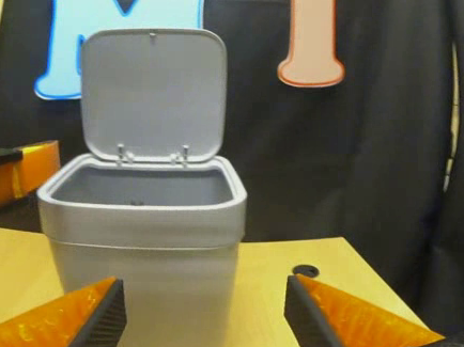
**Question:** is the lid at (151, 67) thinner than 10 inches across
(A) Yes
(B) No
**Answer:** (A)

